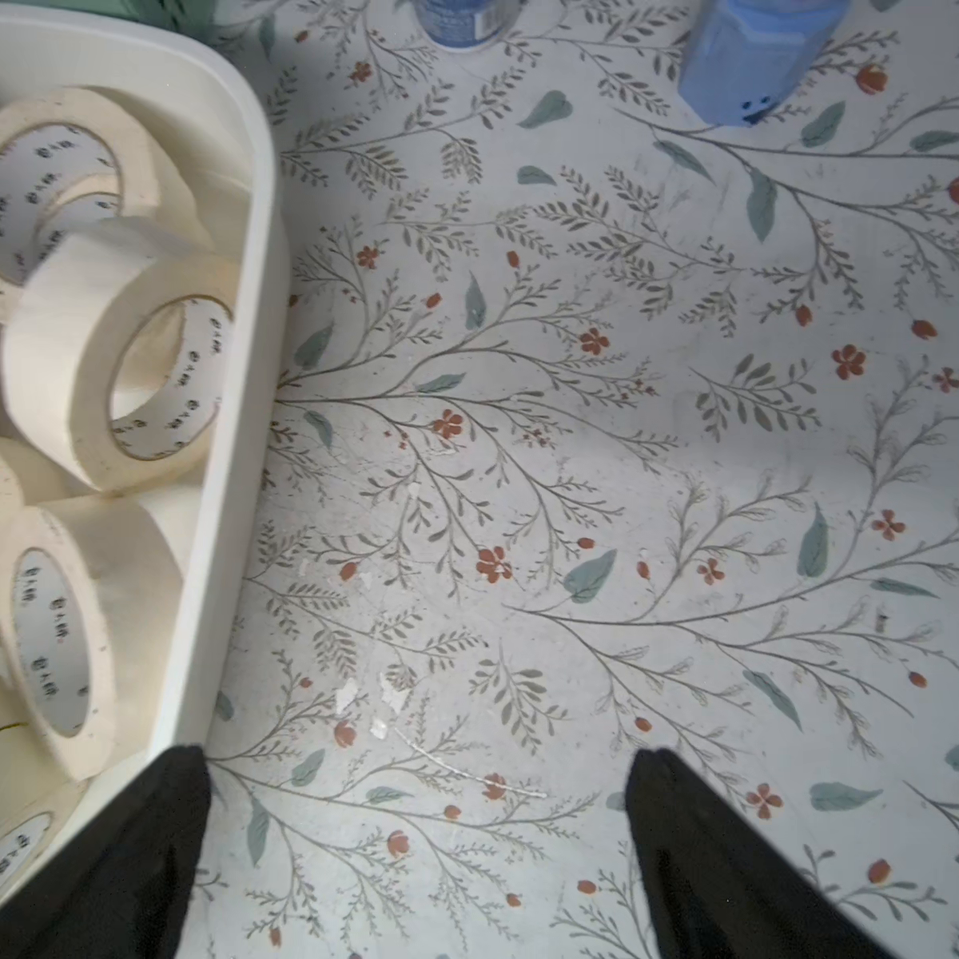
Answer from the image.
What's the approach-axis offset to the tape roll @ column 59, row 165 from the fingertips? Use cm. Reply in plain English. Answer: The approach-axis offset between the TCP and the tape roll @ column 59, row 165 is 26.8 centimeters.
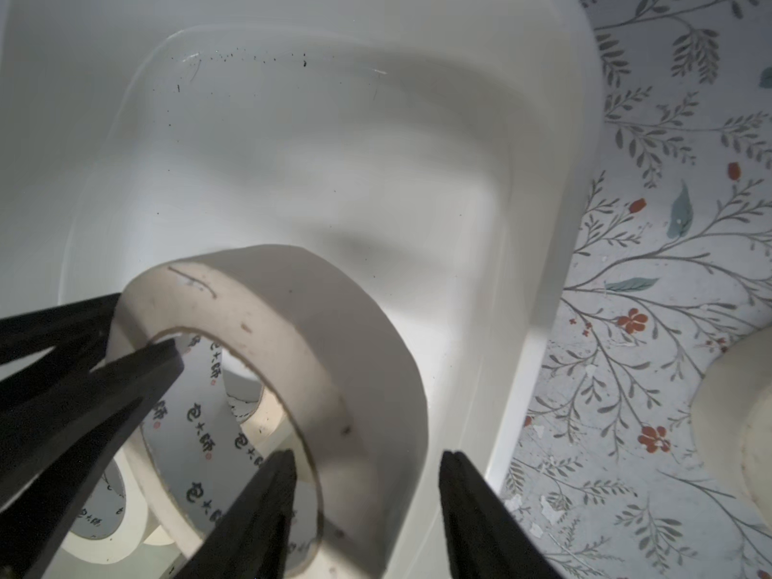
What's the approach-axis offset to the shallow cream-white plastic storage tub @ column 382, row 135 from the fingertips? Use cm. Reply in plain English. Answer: The approach-axis offset between the TCP and the shallow cream-white plastic storage tub @ column 382, row 135 is 18.6 centimeters.
